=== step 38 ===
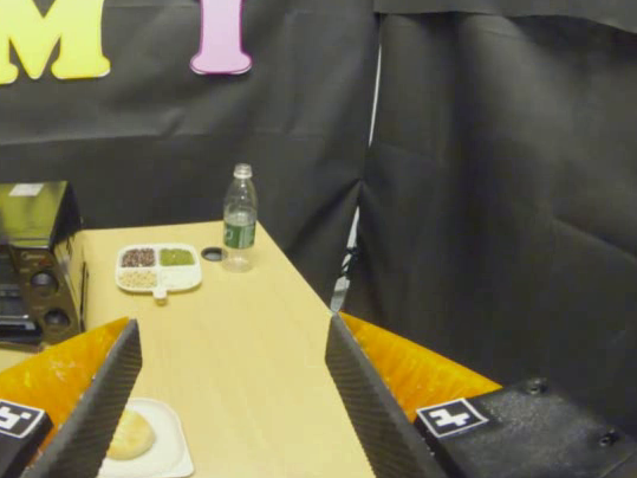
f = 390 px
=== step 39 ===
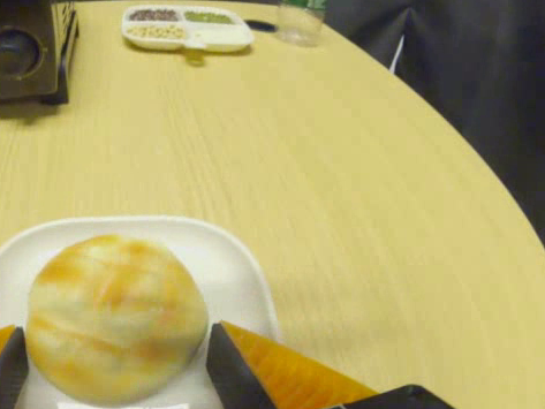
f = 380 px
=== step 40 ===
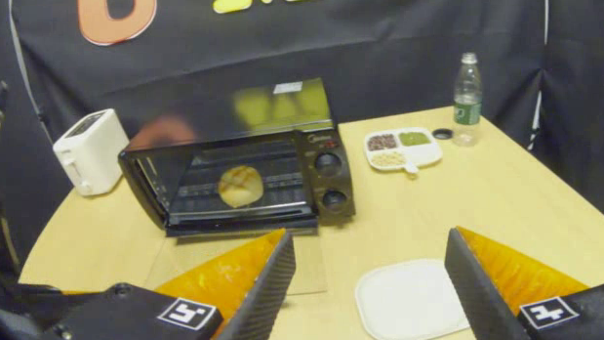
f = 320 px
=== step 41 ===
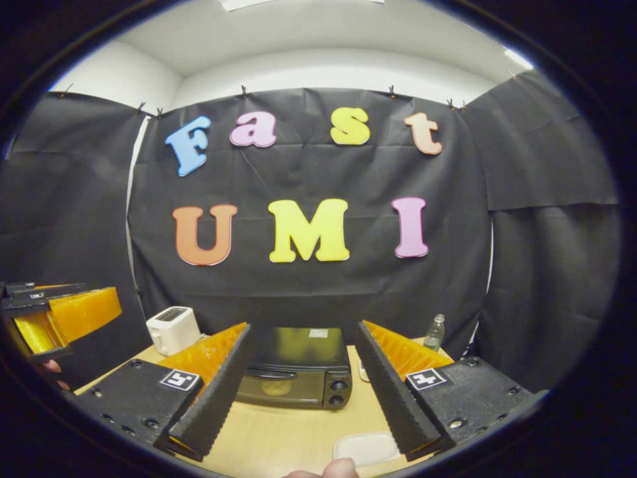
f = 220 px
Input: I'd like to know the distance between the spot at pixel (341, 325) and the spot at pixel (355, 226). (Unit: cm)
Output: 50.3
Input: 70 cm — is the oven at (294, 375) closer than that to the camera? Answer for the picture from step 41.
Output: yep
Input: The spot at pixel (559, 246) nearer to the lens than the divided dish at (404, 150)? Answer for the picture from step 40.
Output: yep
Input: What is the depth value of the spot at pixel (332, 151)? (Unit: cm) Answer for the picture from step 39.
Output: 29.0
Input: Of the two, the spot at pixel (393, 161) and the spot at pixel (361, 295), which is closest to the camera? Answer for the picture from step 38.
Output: spot at pixel (393, 161)
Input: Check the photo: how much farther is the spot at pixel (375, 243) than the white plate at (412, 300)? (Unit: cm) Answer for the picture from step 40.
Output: 10.2
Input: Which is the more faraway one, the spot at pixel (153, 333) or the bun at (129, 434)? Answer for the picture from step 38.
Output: spot at pixel (153, 333)
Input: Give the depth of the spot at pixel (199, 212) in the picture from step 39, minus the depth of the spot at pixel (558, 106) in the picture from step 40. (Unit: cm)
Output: -56.0
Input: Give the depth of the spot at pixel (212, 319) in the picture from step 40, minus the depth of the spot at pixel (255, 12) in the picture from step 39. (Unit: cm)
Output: -43.8
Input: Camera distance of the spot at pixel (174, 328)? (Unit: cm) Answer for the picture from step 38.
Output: 53.1
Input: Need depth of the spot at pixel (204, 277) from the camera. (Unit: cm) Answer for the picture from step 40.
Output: 11.1
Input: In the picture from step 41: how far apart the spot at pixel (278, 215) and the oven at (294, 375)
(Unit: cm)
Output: 73.2
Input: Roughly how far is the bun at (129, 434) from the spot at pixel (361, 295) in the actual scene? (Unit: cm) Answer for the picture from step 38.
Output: 95.1
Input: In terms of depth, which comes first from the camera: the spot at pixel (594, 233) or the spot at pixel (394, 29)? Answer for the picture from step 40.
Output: spot at pixel (594, 233)
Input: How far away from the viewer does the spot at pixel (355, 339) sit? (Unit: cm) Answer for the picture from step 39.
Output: 18.3
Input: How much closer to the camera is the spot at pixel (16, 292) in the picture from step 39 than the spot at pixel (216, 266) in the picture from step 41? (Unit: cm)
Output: 71.5
